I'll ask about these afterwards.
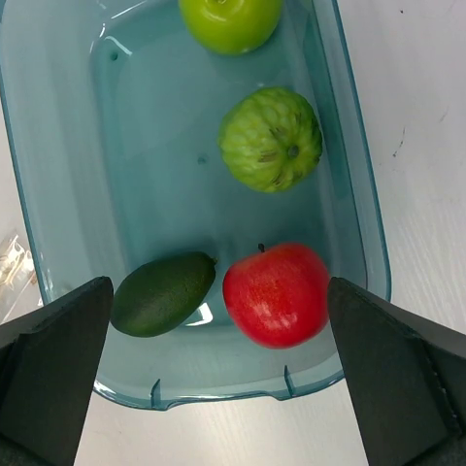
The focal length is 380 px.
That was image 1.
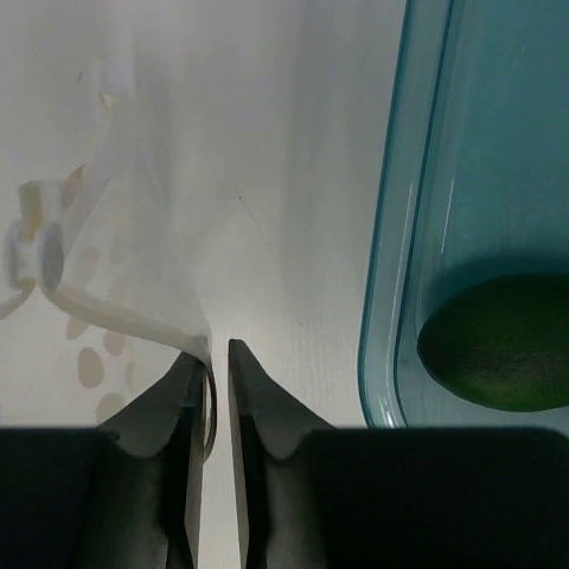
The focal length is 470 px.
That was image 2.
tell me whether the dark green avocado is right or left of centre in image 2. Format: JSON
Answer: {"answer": "right"}
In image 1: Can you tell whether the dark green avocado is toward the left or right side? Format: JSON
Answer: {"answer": "left"}
